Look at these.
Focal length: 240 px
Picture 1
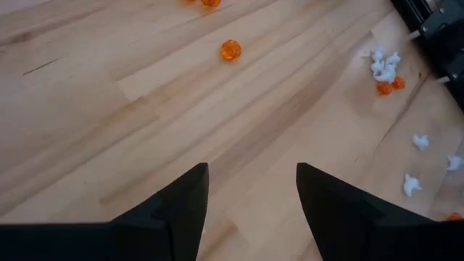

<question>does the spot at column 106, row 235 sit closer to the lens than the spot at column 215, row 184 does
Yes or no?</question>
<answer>yes</answer>
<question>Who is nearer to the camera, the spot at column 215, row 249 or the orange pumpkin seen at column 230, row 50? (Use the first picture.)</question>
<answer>The spot at column 215, row 249 sits closer.</answer>
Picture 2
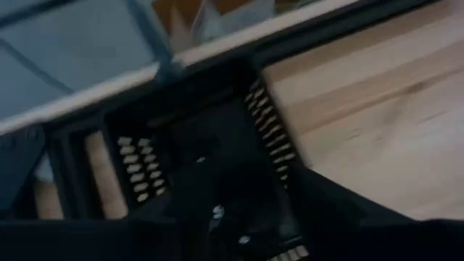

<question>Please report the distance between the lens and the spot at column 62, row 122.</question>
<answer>It's 182 mm away.</answer>
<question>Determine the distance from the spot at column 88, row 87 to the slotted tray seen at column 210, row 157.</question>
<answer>Roughly 130 mm.</answer>
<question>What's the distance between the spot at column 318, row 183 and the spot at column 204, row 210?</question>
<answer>roughly 40 mm</answer>
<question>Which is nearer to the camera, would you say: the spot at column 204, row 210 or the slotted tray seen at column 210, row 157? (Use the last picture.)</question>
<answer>The spot at column 204, row 210 is closer to the camera.</answer>
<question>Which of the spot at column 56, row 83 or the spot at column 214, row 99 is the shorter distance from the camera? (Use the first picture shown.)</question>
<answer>The spot at column 56, row 83, I think.</answer>
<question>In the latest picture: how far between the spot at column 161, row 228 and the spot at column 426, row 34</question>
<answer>266 mm</answer>
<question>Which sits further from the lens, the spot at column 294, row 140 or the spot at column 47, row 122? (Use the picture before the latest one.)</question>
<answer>The spot at column 294, row 140 is the farther one.</answer>
